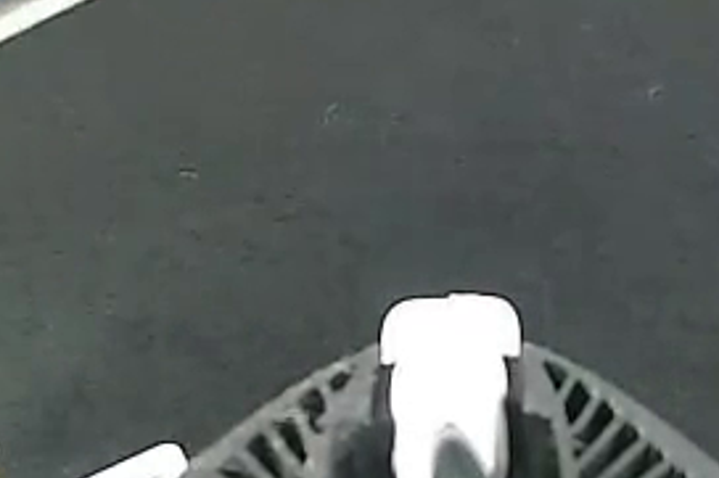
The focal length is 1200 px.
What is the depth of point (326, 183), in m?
0.341
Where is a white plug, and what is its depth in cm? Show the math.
Pixel: (448, 410)
Endpoints: (387, 413), (506, 413)
Apparent size = 506 - 387 = 119 px
True size: about 1.2 cm
Distance from the camera = focal length * true size / apparent size = 1200 * 1.2 / 119 = 12.1 cm
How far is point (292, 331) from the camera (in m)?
0.309
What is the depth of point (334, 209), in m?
0.335
